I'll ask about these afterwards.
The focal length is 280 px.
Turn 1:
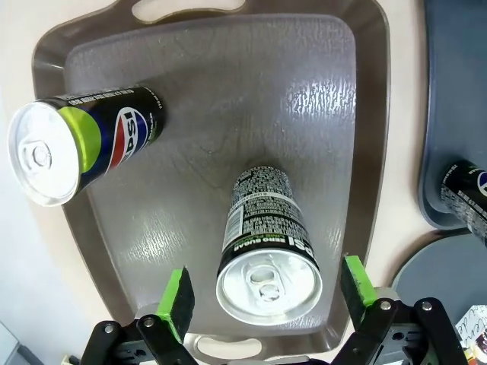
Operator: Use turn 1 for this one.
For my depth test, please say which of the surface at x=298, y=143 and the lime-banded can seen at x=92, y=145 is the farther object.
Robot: As for the surface at x=298, y=143 and the lime-banded can seen at x=92, y=145, the farther away is the surface at x=298, y=143.
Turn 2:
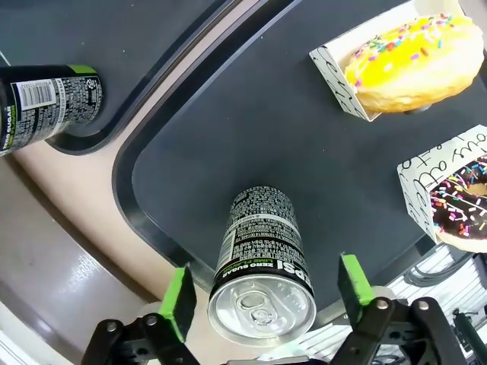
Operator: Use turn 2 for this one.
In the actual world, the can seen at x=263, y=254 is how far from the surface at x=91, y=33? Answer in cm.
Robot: The direct distance between the can seen at x=263, y=254 and the surface at x=91, y=33 works out to 21.2 cm.
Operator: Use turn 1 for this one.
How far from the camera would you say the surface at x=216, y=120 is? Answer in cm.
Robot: Along the camera's viewing axis, the surface at x=216, y=120 is 21.1 cm out.
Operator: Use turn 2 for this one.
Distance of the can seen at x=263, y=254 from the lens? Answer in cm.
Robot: In camera coordinates, the can seen at x=263, y=254 has a depth of 12.6 cm.
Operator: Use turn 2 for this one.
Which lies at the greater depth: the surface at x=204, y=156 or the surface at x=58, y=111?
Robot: Between the surface at x=58, y=111 and the surface at x=204, y=156, the one that lies farther from the camera is the surface at x=204, y=156.
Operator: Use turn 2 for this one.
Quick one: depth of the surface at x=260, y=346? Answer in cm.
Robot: The range from the camera to the surface at x=260, y=346 is 12.5 cm.
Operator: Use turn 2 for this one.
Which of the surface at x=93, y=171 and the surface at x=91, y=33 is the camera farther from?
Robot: As for the surface at x=93, y=171 and the surface at x=91, y=33, the farther away is the surface at x=93, y=171.
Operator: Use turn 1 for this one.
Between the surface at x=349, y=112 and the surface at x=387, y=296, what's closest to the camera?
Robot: Of the surface at x=349, y=112 and the surface at x=387, y=296, nearest the camera position is the surface at x=387, y=296.
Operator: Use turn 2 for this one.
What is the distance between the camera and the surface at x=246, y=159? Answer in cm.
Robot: In camera coordinates, the surface at x=246, y=159 has a depth of 21.2 cm.
